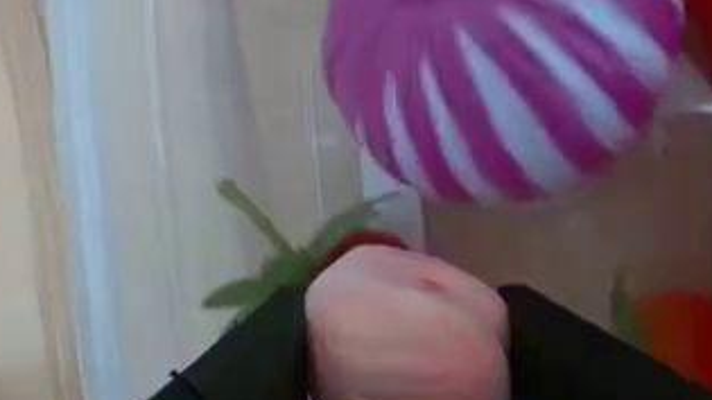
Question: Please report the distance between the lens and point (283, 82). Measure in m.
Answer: About 0.160 metres

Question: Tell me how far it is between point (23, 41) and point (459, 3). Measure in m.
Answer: About 0.134 metres

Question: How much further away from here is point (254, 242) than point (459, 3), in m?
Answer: About 0.064 metres

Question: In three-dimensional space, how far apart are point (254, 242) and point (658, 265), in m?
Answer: About 0.083 metres

